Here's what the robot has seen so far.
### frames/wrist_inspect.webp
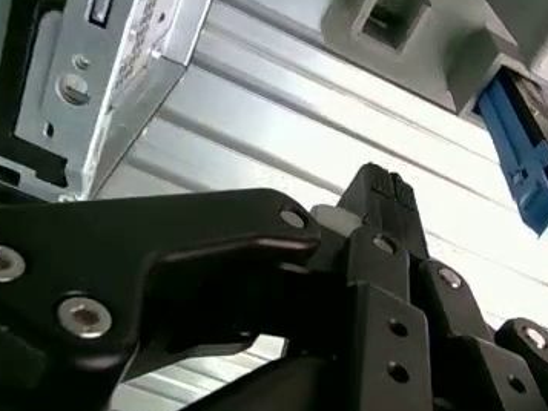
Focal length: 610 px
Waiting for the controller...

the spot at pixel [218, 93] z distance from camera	365mm
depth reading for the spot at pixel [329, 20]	333mm
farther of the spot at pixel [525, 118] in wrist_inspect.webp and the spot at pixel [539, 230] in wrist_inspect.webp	The spot at pixel [525, 118] in wrist_inspect.webp
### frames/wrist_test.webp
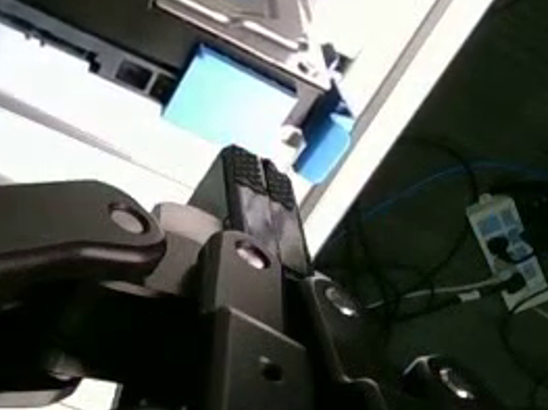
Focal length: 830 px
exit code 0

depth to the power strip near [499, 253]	1402mm
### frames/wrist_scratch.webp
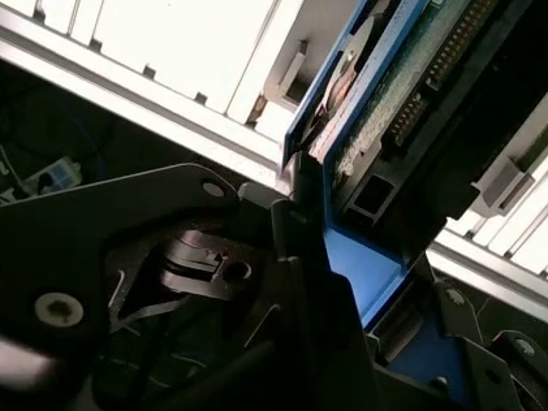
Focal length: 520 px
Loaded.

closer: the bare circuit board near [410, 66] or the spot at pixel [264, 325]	The spot at pixel [264, 325]
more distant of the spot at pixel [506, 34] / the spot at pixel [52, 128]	The spot at pixel [52, 128]
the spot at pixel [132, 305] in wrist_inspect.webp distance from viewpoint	79mm
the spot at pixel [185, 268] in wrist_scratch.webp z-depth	107mm
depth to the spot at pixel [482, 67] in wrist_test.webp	1255mm
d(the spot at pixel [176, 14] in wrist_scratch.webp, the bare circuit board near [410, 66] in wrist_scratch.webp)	271mm
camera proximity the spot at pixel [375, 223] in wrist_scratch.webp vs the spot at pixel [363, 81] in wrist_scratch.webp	The spot at pixel [375, 223] in wrist_scratch.webp
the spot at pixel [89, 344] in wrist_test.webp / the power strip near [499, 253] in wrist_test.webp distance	1354mm
